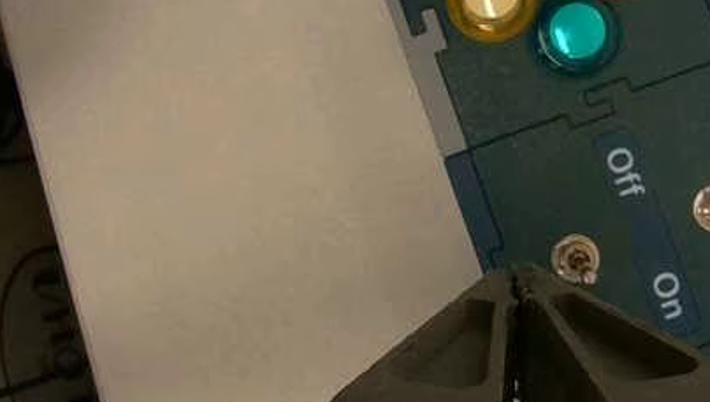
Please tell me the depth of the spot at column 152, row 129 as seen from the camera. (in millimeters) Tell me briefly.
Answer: Roughly 381 millimeters.
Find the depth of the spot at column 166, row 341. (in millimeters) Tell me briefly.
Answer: Roughly 381 millimeters from the viewpoint.
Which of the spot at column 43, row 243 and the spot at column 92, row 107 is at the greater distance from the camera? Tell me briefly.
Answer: The spot at column 43, row 243 is farther.
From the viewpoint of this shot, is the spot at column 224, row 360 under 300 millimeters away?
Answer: No
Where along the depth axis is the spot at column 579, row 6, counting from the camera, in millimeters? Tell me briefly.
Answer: Depth: 256 millimeters.
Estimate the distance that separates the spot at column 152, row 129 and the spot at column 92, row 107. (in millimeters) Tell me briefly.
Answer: They're about 32 millimeters apart.
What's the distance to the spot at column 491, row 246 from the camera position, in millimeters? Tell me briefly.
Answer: Depth: 271 millimeters.
